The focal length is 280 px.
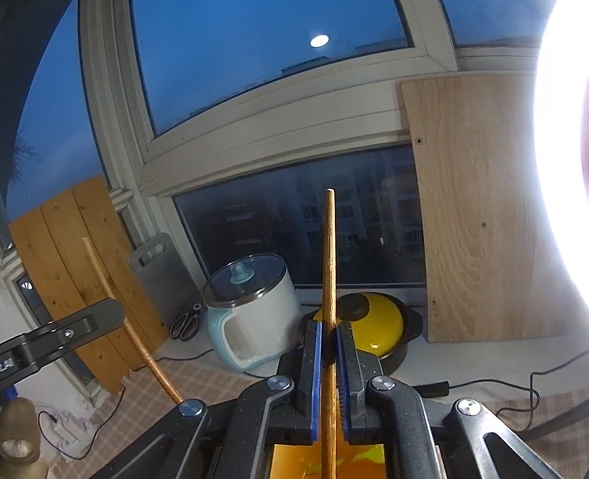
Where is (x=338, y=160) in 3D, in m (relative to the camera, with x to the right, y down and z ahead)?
(0.077, -0.140, 0.484)

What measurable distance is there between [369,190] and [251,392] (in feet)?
1.496

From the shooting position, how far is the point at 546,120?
227mm

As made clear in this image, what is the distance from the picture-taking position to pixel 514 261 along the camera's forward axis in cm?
31.0

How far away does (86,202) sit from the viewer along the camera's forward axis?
0.507 meters

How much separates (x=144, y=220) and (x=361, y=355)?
2.361 ft

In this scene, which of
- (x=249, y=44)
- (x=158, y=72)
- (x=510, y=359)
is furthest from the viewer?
(x=158, y=72)

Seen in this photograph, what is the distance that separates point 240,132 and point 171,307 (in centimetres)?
49.0

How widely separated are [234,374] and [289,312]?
0.167m

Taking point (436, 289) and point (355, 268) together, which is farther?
point (355, 268)

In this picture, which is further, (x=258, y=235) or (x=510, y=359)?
(x=258, y=235)

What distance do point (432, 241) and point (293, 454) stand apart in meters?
0.334

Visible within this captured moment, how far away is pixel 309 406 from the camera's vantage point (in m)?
0.070

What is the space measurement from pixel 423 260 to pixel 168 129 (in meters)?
0.625

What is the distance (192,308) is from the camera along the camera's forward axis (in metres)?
0.717

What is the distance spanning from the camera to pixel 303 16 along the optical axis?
14.18 inches

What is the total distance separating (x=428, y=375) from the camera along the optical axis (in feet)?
1.175

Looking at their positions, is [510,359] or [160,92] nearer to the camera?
[510,359]

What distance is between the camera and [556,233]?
264 mm

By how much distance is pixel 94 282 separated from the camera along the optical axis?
1.671 ft

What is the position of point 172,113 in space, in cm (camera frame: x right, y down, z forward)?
(-28.3, -28.6, 55.1)

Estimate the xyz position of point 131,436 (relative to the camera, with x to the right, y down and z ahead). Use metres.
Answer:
(-0.329, 0.366, 0.372)

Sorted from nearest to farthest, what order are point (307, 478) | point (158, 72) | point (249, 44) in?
point (307, 478) → point (249, 44) → point (158, 72)
